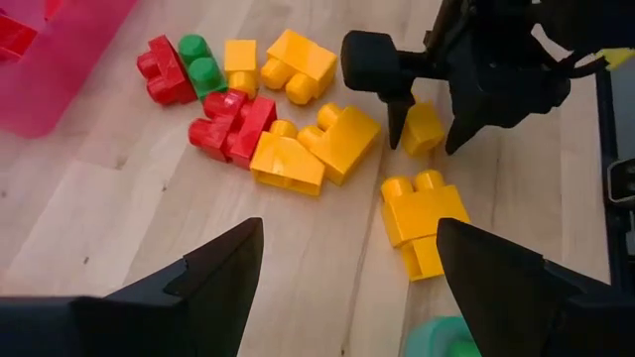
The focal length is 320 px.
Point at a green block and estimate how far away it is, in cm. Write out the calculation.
Position in the image: (205, 77)
Edges: (188, 35), (213, 92)
Span in pixels = √((213 - 188)² + (92 - 35)²) = 62 px
Actual span ≈ 6.1 cm
Distance = focal length · actual span / span in pixels = 320 · 6.1 / 62 = 31.5 cm
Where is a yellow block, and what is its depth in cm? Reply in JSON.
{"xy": [338, 140], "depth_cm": 29.0}
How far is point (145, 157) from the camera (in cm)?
30.5
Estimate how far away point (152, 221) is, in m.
0.284
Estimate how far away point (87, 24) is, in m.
0.312
